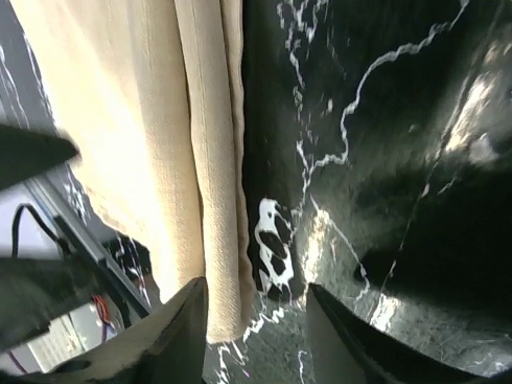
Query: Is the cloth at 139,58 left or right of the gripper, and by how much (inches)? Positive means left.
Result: 1.6
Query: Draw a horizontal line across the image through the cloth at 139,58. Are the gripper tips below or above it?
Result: below
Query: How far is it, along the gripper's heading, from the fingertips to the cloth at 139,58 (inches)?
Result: 2.4
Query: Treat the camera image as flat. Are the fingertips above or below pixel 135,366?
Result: above
